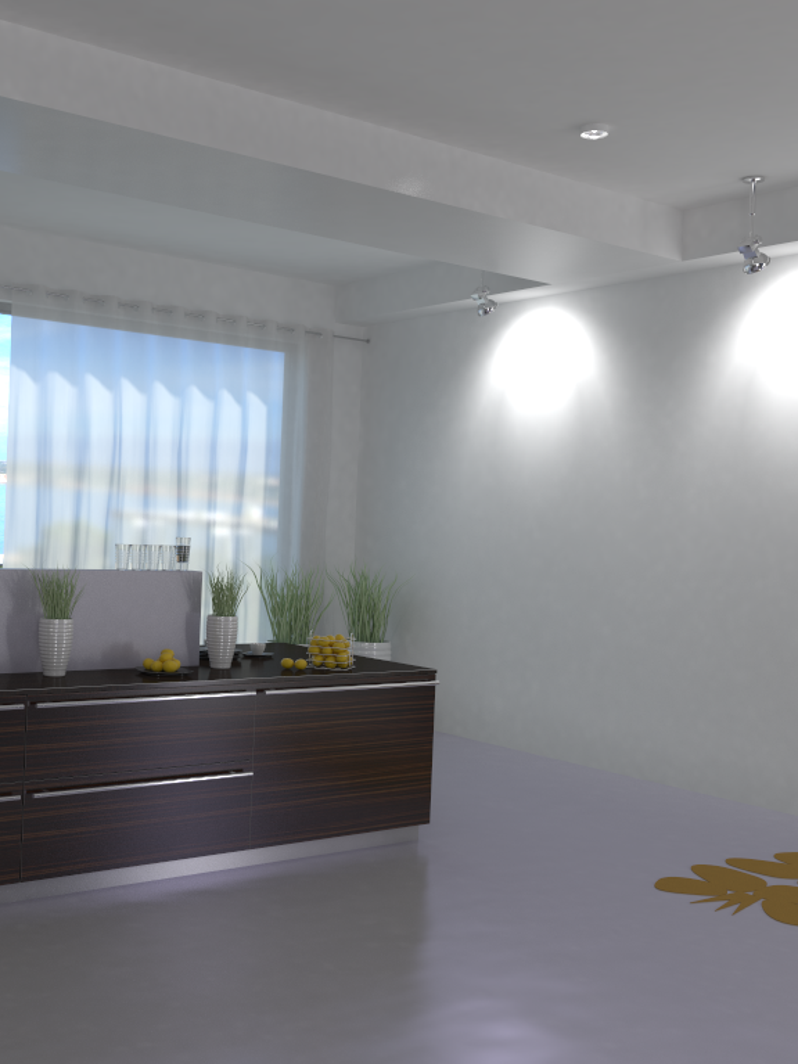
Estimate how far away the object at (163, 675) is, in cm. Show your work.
Edges: (136, 671), (198, 671)
Actual span ≈ 27.4 cm
Apparent span = 198 - 136 = 62 px
Focal length ≈ 1230 px
Distance from the camera = focal length × actual span / apparent span = 1230 × 27.4 / 62 = 543.6 cm
